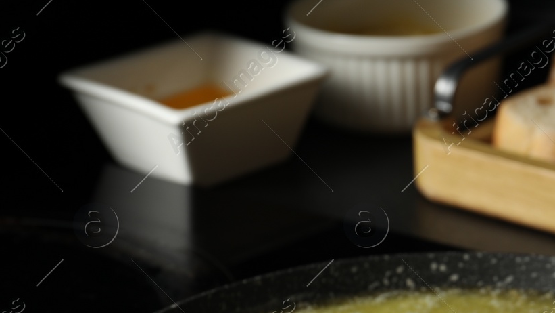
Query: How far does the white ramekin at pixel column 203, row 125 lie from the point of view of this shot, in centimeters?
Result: 65.2 centimetres.
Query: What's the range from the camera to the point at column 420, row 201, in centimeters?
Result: The camera is 66.6 centimetres from the point at column 420, row 201.
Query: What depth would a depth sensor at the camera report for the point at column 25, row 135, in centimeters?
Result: It's about 71.5 centimetres away.
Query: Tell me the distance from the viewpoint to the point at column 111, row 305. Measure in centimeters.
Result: About 57.0 centimetres.
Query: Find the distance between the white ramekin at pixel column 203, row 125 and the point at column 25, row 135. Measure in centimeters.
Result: Around 11.5 centimetres.
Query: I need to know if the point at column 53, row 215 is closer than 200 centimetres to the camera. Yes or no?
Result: Yes.
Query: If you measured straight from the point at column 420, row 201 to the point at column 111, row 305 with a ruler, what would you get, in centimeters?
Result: Just about 15.5 centimetres.
